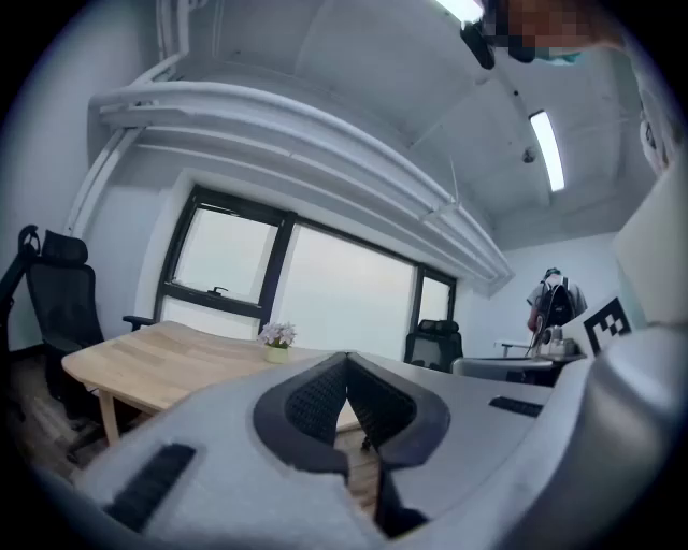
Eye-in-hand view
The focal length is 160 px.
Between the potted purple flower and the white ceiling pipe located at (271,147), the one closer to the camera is the potted purple flower.
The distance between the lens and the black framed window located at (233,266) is 120.4cm.
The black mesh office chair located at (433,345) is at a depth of 142.6cm.
